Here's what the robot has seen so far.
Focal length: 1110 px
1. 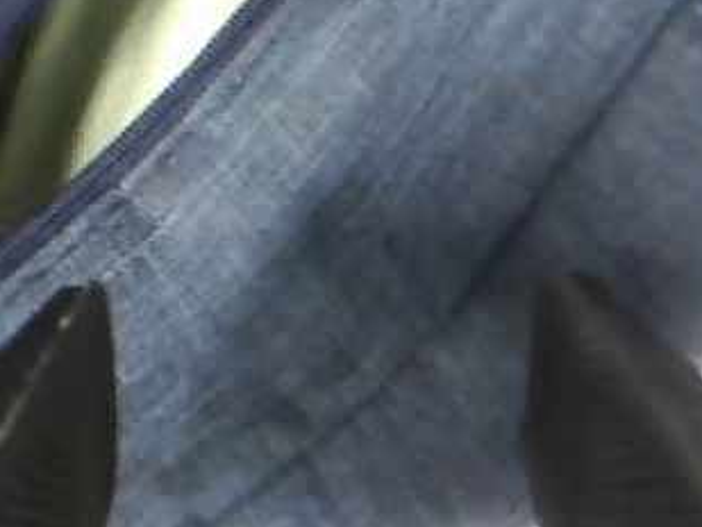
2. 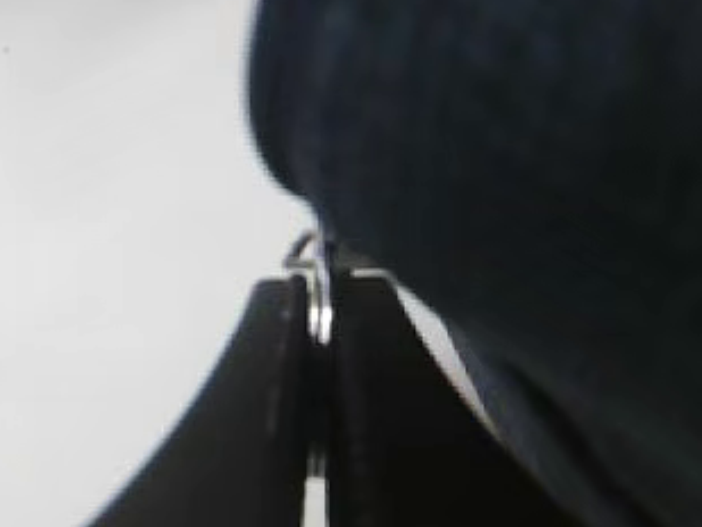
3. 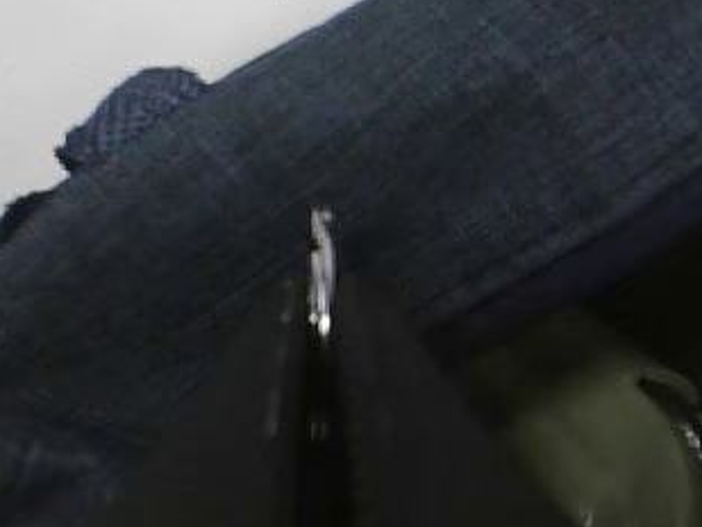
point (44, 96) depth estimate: 43 centimeters
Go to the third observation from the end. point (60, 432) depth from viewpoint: 10 centimeters
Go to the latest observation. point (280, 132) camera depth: 14 centimeters
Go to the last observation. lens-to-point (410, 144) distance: 14 centimeters
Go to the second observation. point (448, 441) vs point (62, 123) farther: point (62, 123)
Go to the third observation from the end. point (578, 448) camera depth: 11 centimeters
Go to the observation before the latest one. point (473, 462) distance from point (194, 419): 2 centimeters
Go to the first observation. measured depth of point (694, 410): 9 centimeters
